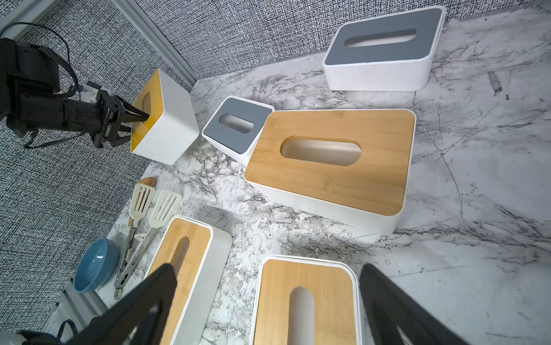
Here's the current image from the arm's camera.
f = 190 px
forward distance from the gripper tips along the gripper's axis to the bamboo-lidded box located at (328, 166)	16 centimeters.
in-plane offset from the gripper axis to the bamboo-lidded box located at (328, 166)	Right: 7 centimeters, then down: 2 centimeters.
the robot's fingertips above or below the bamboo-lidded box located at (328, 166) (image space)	Below.
